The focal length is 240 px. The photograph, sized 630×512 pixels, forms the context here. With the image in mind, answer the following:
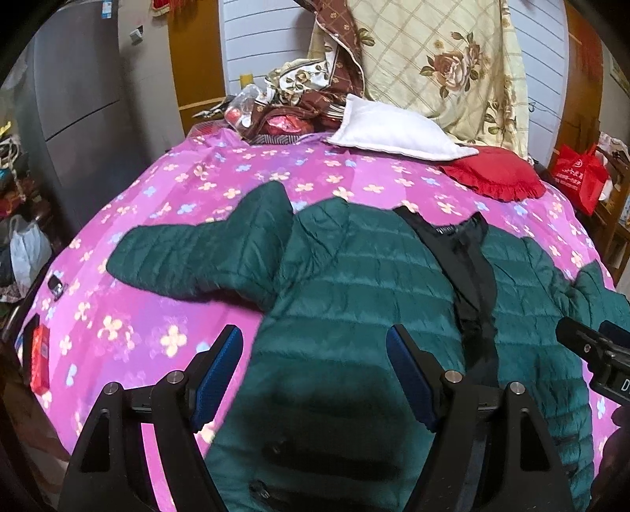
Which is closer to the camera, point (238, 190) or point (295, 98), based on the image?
point (238, 190)

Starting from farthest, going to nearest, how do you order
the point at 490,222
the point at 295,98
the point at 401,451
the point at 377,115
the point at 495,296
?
the point at 295,98
the point at 377,115
the point at 490,222
the point at 495,296
the point at 401,451

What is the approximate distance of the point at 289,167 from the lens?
56.1 centimetres

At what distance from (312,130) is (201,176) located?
46.3 centimetres

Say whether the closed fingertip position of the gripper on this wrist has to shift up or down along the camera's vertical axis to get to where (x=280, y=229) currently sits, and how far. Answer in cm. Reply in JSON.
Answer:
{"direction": "up", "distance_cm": 7.5}

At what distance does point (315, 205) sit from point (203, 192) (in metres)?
0.295

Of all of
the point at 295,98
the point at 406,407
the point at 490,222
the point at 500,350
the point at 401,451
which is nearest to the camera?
the point at 401,451

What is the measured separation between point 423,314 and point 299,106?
2.756ft

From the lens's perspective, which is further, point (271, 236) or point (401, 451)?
point (271, 236)

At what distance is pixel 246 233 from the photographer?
0.796 feet

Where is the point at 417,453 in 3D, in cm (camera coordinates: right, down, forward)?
(8.3, 15.4, 13.9)

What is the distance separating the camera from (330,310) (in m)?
0.246

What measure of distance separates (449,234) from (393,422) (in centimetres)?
28.8

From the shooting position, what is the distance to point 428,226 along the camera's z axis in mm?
342

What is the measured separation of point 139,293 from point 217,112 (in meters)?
0.852

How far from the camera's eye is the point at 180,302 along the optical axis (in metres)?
0.289

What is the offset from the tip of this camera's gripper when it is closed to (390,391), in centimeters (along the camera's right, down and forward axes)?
(6.6, 7.6, 5.4)

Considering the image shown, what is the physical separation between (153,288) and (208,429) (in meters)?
0.211

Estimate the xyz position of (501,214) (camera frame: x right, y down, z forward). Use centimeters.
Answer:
(43.4, -11.7, 43.4)

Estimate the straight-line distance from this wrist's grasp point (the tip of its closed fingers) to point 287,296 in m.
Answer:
0.128

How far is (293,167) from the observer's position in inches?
21.92

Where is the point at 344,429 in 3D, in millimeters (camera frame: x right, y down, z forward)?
(24, 135, 165)

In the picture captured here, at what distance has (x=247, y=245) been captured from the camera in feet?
0.768

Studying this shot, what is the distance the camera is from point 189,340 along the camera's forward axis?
9.86 inches

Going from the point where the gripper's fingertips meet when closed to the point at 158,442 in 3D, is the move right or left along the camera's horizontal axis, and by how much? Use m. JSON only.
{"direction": "left", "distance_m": 0.042}

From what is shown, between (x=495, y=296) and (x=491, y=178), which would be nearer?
(x=495, y=296)

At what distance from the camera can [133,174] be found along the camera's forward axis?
109.8cm
